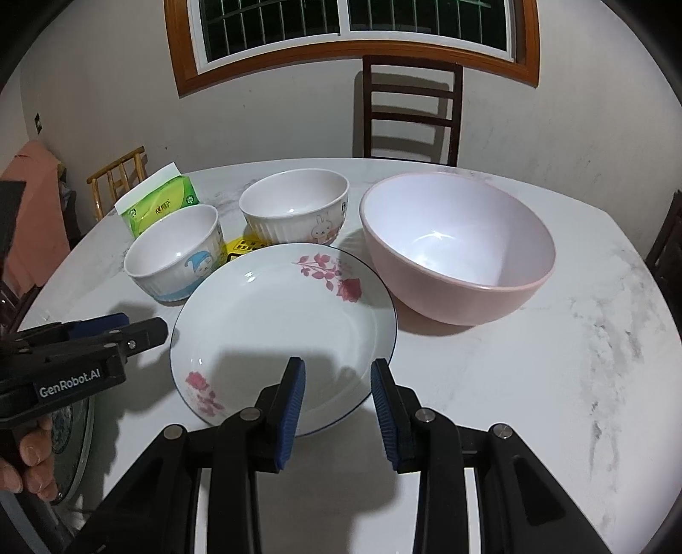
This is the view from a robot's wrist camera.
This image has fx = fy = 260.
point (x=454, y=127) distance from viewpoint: 707 mm.
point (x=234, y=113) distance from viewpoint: 876 mm.
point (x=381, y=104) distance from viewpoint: 802 mm.
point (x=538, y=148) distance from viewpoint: 736 mm.
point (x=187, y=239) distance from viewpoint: 270 mm.
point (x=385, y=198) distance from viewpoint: 203 mm.
